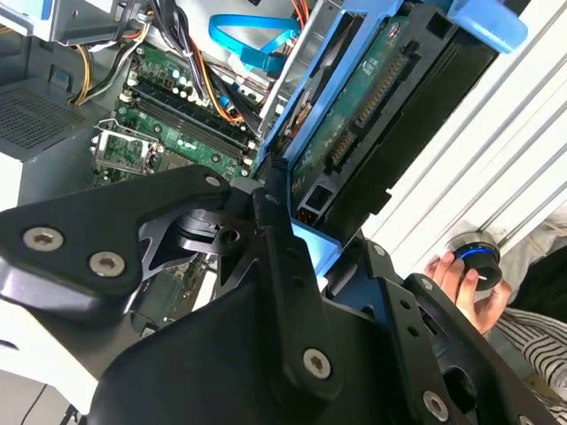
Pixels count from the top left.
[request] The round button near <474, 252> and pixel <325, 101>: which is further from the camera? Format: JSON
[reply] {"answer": "round button near <474, 252>"}
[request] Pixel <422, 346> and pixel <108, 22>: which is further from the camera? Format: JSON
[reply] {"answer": "pixel <108, 22>"}
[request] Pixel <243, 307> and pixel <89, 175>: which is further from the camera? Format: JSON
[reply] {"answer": "pixel <89, 175>"}
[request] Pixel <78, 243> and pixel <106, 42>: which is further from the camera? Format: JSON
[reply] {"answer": "pixel <106, 42>"}
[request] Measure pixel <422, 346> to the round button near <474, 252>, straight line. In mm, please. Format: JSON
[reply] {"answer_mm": 433}
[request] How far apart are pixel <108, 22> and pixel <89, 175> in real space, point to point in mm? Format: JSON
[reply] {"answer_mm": 216}
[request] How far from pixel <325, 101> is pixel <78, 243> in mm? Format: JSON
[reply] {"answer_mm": 102}
